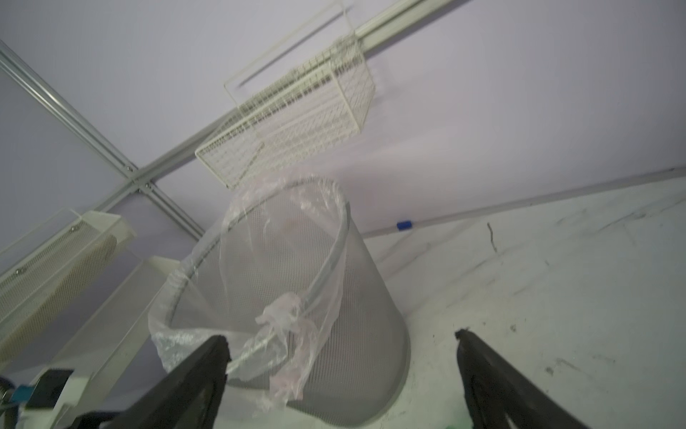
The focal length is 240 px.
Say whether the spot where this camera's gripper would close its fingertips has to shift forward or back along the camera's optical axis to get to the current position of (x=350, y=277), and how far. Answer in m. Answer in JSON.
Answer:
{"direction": "forward", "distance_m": 0.162}

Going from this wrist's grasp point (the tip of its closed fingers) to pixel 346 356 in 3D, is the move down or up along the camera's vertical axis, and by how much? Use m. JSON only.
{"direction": "down", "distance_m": 0.106}

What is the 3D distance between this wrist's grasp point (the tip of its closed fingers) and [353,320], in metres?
0.185

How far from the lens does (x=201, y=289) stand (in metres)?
0.349

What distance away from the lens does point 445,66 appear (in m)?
0.387

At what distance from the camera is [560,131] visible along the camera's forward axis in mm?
410

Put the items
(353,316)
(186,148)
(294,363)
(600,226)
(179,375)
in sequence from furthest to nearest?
(186,148) > (600,226) > (353,316) > (294,363) > (179,375)

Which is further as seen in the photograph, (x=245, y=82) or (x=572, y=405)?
(x=245, y=82)

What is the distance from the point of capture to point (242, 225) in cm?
40.7

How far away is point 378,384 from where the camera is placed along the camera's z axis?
0.324 m

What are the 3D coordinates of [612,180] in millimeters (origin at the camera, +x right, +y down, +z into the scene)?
(497, -47, 438)

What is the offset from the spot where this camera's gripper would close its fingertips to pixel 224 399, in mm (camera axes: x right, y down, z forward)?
(-101, 109, 120)

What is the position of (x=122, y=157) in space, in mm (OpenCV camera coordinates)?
(-620, -134, 688)

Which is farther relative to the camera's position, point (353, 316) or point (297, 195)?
point (297, 195)

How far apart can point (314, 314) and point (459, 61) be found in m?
0.404

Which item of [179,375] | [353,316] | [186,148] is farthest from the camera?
[186,148]

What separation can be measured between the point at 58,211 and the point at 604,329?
1061 mm

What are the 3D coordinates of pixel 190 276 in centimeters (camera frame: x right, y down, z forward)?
(-21.4, 9.3, 34.6)

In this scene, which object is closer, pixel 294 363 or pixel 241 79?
pixel 294 363

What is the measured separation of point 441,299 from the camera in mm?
433

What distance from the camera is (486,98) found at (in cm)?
40.2

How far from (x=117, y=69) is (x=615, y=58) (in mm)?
882

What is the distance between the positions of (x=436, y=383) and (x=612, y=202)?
1.321 ft

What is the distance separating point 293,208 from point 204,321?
193 millimetres

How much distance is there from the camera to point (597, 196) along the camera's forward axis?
41.8cm

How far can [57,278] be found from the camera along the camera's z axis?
0.458 metres

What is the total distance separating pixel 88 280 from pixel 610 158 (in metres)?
1.030
